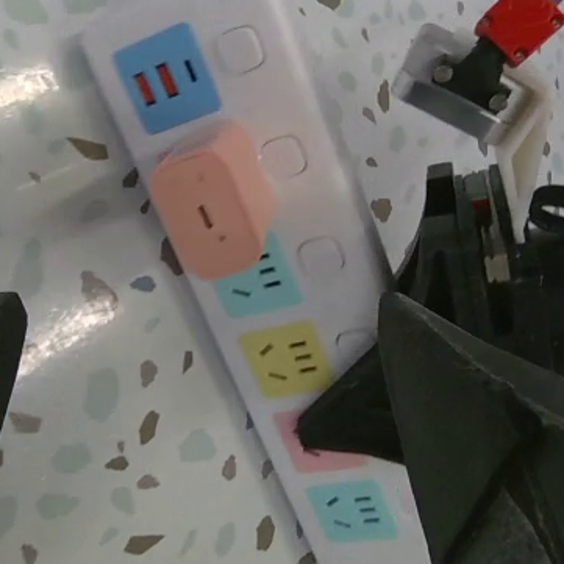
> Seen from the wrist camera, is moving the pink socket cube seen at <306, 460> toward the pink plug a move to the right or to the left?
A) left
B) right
A) left
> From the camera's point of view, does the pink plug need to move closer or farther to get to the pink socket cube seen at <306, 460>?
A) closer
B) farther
B) farther
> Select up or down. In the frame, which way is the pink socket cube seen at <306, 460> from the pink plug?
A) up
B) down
B) down
